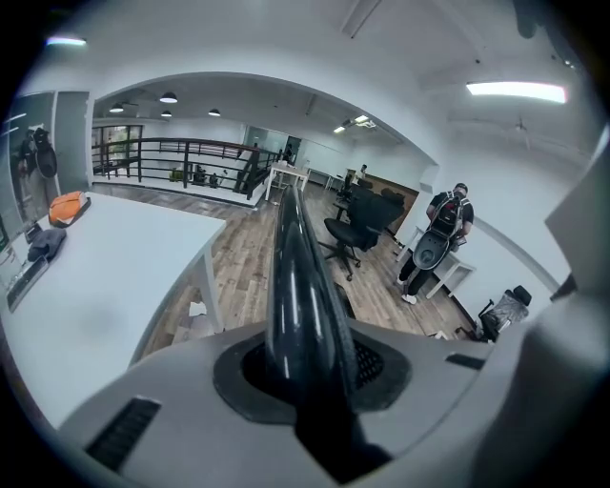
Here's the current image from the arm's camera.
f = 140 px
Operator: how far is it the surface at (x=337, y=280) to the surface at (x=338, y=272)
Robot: 6.0 inches
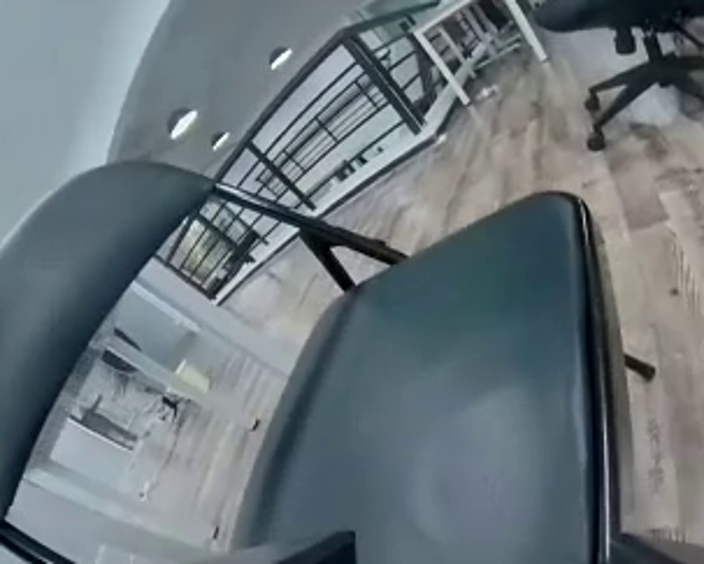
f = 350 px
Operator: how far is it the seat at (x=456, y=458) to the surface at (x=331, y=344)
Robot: 9.2 inches
